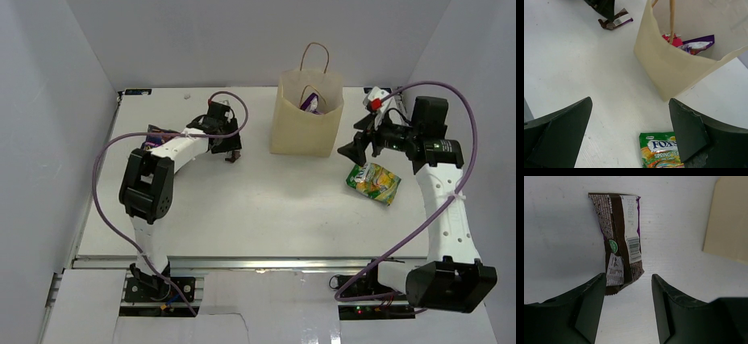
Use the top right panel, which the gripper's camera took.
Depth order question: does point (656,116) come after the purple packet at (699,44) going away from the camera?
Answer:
yes
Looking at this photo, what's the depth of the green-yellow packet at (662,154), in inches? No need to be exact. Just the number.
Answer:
14
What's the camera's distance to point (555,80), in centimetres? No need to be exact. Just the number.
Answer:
43
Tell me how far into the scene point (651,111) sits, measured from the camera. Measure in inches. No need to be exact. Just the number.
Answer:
17
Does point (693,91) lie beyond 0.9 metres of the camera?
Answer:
no
